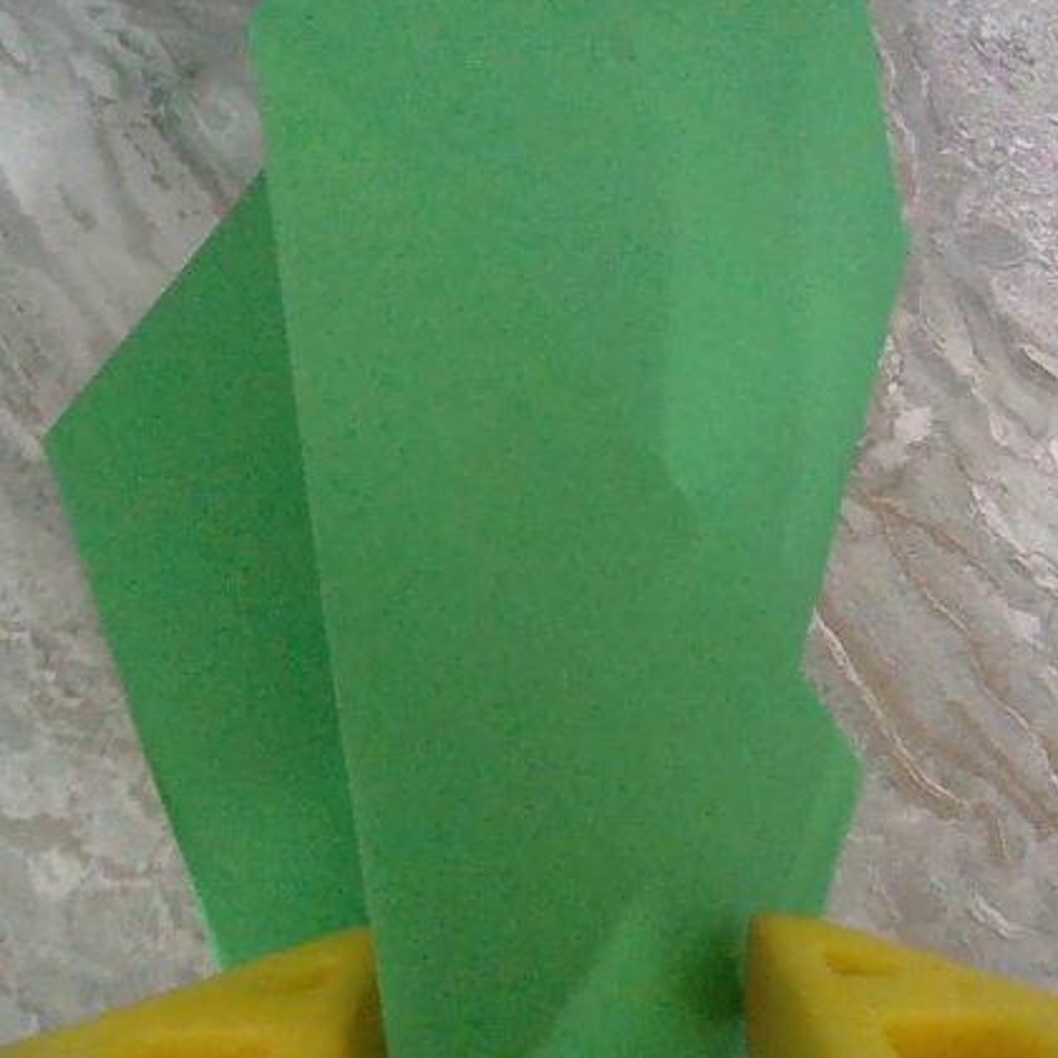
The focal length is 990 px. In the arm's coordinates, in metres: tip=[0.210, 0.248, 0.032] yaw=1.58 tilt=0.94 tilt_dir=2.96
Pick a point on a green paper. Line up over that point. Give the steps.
Green paper: at (175, 457)
Where the gripper would land: (574, 972)
Offset right in the picture ≈ -0.046 m
Offset up in the picture ≈ 0.059 m
Picture right, in the arm's axes = (cos(yaw), sin(yaw)) = (cos(1.58), sin(1.58)) = (-0.009, 1.000)
Picture up, in the arm's axes = (-sin(yaw), cos(yaw)) = (-1.000, -0.009)
Move = offset right * picture right + offset up * picture up = -0.046 * (-0.009, 1.000) + 0.059 * (-1.000, -0.009) = (-0.059, -0.047) m
Target = tip + move = (0.210, 0.248) + (-0.059, -0.047) = (0.151, 0.201) m
Length of the move = sqrt((-0.059)^2 + (-0.047)^2) = 0.075 m
Lined up before moving (within 0.02 m)? 0.075 >= 0.02, so no
